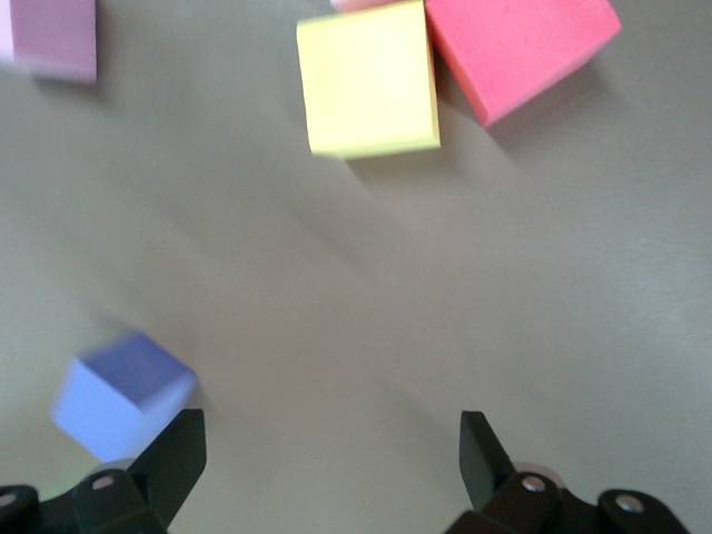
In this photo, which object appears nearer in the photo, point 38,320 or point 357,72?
point 357,72

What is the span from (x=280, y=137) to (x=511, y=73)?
0.495 ft

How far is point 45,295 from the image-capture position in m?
0.360

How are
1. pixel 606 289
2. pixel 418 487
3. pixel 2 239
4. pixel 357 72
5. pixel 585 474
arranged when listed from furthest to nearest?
pixel 2 239 > pixel 418 487 > pixel 585 474 > pixel 606 289 > pixel 357 72

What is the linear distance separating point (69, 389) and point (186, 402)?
8.3 centimetres

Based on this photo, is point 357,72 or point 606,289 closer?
point 357,72

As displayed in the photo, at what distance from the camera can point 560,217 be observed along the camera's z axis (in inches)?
9.99

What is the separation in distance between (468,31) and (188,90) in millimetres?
194

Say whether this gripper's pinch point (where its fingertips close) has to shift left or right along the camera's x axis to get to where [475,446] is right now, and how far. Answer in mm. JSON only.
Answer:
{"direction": "right", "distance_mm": 45}

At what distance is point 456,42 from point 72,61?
0.259m

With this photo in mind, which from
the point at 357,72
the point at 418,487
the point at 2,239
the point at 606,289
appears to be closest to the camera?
the point at 357,72

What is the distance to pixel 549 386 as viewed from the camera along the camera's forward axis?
10.88 inches

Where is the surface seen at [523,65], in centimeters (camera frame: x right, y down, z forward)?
(7.2, -9.1, 18.9)

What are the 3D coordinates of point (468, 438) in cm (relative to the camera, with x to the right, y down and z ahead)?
(3.5, 5.4, 13.8)

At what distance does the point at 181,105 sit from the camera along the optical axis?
295 mm

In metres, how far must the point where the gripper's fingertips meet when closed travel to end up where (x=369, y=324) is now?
0.135

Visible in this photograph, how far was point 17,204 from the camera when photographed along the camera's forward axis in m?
0.347

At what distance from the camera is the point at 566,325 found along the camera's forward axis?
26.6 centimetres

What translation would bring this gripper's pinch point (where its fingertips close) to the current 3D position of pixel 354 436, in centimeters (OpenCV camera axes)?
(0.6, 5.9, 15.3)

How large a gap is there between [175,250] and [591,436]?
0.316 meters

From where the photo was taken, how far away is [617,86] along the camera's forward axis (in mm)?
233

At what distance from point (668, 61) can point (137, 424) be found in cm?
38.8

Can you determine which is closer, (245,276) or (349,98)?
(349,98)

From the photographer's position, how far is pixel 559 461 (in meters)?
0.286

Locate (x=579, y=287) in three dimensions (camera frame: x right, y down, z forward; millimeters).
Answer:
(133, 10, 259)

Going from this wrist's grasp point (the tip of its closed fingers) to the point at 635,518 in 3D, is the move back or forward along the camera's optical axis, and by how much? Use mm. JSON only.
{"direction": "back", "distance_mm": 74}

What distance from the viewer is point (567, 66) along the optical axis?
18.8 cm
